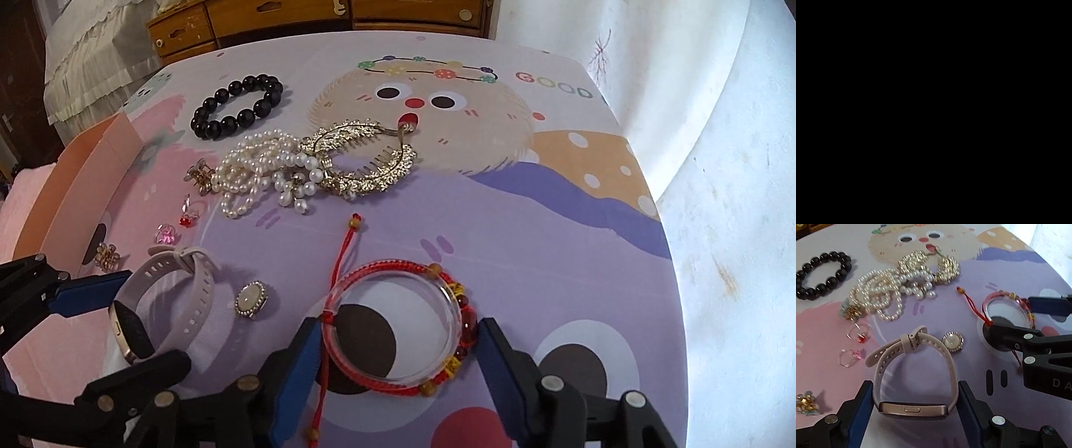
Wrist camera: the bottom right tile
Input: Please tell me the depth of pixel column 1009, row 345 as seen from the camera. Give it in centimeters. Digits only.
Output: 14
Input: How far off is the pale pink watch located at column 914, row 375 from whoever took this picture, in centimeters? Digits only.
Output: 15
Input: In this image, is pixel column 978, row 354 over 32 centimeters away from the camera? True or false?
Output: false
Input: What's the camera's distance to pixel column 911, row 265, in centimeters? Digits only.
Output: 21
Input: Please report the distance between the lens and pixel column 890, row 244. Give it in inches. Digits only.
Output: 9
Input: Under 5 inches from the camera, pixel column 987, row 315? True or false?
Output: false
